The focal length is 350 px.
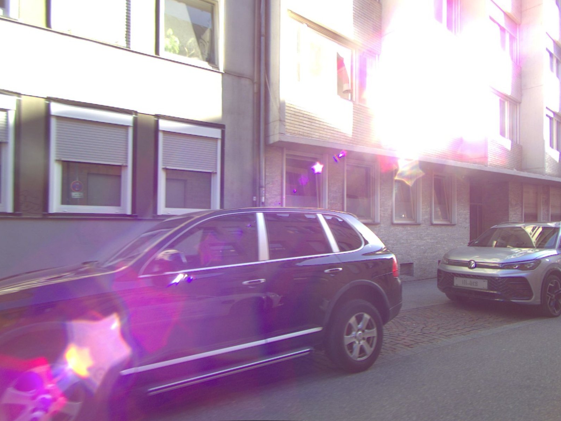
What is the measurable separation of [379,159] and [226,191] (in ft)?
14.5

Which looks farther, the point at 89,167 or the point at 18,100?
the point at 89,167

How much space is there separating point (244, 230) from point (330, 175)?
5163 mm

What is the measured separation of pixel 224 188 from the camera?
6513mm

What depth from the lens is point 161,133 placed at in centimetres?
590

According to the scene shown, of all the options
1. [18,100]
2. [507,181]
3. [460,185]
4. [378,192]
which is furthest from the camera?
[507,181]

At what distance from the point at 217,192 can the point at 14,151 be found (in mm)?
3154

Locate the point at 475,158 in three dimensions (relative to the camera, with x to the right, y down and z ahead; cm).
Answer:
(584, -151, 1070)

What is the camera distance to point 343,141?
764 cm

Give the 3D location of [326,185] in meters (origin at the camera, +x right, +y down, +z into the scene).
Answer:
(1.04, -0.55, 7.99)

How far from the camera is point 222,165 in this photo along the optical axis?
6.51 meters

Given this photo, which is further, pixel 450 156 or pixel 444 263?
pixel 450 156

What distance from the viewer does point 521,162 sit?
1271 cm

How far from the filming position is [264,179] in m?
6.98

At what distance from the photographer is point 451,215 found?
1109 centimetres

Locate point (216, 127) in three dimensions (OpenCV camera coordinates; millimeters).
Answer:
(-1208, -1509, 6482)

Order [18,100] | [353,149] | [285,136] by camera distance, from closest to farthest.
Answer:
[18,100]
[285,136]
[353,149]

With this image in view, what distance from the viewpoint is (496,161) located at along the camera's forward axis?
11668 mm

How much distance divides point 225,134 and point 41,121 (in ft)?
9.72

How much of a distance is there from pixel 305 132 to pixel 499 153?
8055 mm

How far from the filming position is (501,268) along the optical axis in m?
6.12

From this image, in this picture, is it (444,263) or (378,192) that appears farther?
(378,192)

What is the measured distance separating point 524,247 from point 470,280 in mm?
1157
